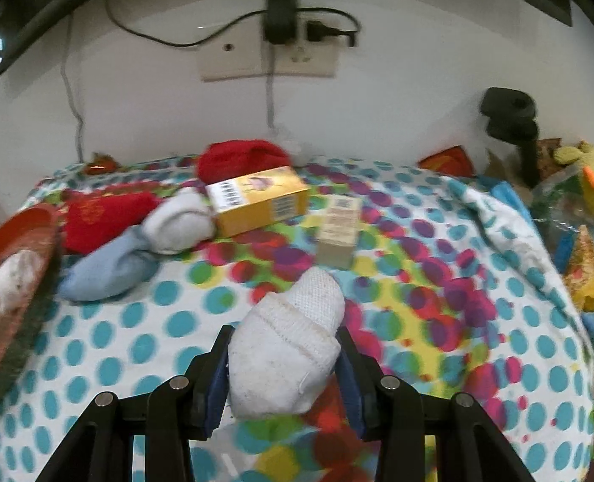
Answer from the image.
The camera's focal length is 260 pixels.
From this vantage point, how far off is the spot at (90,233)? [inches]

Roughly 7.6in

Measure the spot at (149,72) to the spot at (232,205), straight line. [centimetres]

Roughly 25.9cm

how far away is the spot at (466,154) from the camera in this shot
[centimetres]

Roughly 30.1cm

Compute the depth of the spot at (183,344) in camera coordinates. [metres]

Roughly 0.153m

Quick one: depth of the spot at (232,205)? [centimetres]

Roughly 21.4cm

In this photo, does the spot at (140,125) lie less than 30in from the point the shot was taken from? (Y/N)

Y

